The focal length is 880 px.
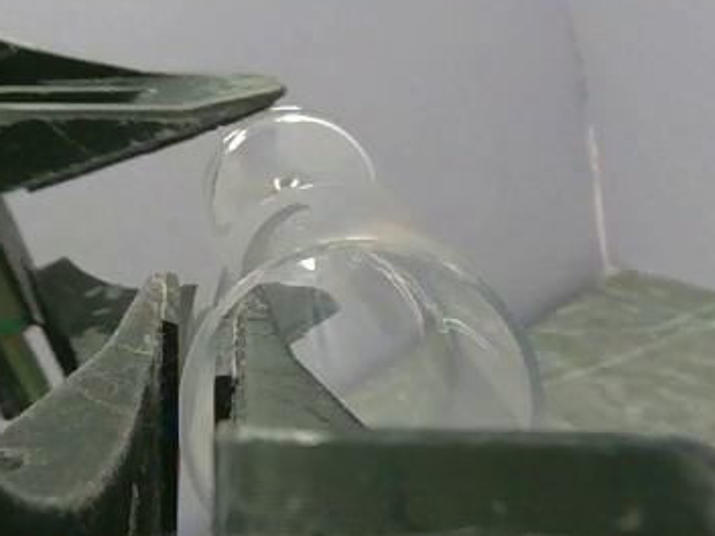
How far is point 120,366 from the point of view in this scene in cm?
10.2

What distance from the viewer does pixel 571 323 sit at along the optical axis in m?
0.871

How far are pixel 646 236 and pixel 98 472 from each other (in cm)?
89.6

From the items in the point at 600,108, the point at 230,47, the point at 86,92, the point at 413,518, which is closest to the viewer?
the point at 413,518

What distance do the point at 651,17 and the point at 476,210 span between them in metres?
0.226

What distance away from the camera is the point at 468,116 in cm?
81.5

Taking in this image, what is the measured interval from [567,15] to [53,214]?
531 millimetres

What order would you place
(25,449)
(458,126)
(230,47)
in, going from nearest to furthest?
(25,449)
(230,47)
(458,126)

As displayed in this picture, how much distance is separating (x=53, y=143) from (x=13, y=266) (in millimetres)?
36

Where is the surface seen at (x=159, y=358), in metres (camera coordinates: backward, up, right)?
(-0.107, -0.011, -0.025)

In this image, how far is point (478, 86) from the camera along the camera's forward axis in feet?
2.670

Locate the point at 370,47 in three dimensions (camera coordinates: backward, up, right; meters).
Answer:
(-0.736, 0.185, 0.010)

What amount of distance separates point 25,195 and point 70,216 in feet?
0.118

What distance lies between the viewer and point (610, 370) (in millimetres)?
789

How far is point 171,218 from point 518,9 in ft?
1.279

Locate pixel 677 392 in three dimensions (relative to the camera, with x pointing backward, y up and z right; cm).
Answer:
(-74.0, -9.7, 24.9)

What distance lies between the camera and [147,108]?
0.212 m

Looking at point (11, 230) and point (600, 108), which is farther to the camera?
point (600, 108)

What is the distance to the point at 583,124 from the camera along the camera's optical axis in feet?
2.972

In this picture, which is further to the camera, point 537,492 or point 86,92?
point 86,92

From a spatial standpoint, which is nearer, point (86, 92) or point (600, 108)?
point (86, 92)

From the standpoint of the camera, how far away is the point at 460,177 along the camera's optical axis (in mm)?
824

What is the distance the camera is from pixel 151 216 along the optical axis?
65.1 centimetres
